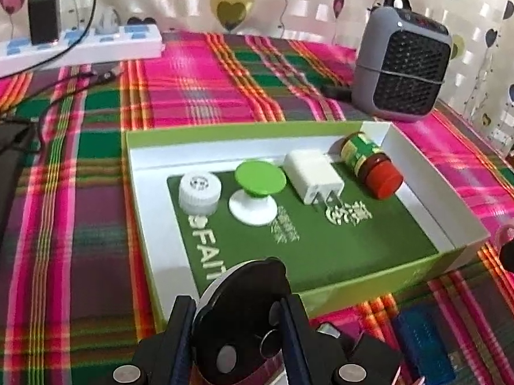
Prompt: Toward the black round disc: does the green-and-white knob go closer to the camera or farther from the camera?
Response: Closer

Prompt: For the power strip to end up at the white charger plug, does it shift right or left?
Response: Right

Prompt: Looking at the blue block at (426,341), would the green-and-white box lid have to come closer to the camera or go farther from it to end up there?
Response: Closer

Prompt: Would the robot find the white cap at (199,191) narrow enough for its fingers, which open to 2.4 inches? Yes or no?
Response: Yes

